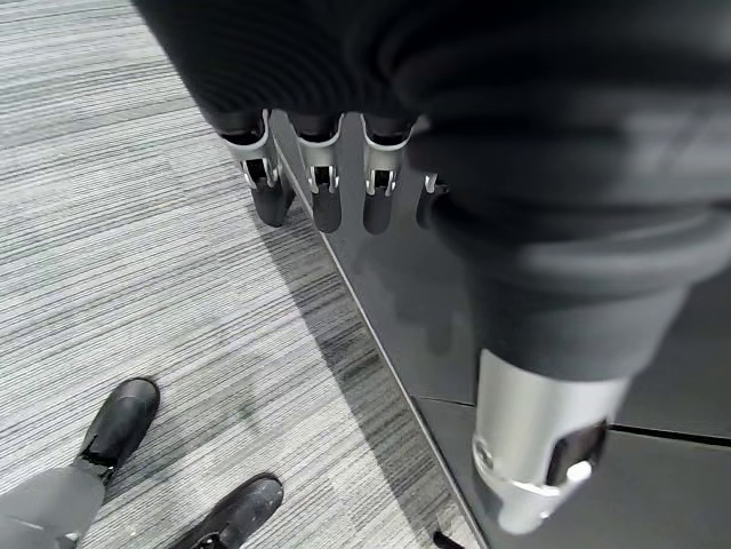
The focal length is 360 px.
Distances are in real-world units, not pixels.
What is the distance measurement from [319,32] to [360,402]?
0.638 metres

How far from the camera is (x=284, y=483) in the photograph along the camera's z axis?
1.900 ft

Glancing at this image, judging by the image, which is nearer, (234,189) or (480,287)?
(480,287)

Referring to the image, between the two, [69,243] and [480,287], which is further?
[69,243]

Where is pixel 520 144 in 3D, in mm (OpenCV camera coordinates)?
(22, -23, 56)

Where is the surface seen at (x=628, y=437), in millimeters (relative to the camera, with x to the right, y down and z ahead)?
(154, 87, 220)

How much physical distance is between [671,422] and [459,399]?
18.9cm

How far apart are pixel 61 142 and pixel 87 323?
0.286 m

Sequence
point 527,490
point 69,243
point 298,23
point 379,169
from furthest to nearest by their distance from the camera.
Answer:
point 69,243
point 379,169
point 527,490
point 298,23

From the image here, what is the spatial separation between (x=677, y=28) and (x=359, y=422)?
0.661 m

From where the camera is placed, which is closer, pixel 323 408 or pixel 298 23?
pixel 298 23

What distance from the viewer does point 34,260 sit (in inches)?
20.36

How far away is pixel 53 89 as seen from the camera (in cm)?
56.6

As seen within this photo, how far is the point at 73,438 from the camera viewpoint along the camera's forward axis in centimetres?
49.2

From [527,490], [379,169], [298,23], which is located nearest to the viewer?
[298,23]

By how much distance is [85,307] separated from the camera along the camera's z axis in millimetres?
527

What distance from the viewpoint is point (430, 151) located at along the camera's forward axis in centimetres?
6.9

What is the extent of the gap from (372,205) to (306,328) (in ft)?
1.625

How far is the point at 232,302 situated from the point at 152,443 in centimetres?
23.3

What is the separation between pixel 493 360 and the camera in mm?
85

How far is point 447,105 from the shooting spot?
6.0cm

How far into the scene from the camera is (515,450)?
89 millimetres

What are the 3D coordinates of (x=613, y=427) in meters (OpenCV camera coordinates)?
(0.150, 0.083, 0.227)
